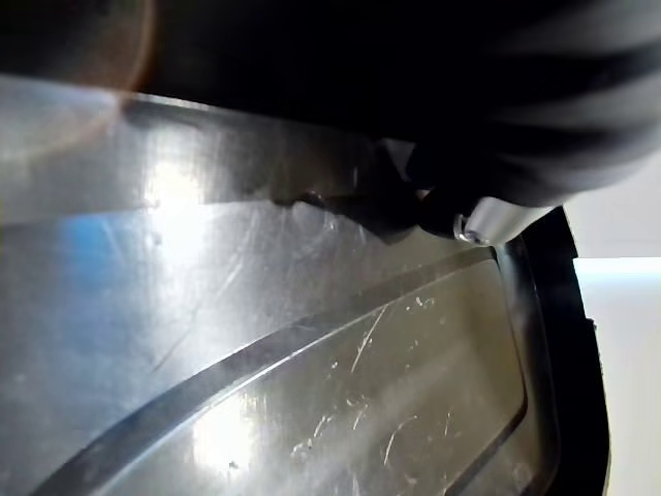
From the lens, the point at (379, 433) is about 4 inches away.
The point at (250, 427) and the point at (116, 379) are 1 inch apart.
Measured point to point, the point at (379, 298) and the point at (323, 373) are 1 inch apart.
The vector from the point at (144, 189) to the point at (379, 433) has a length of 4 inches.
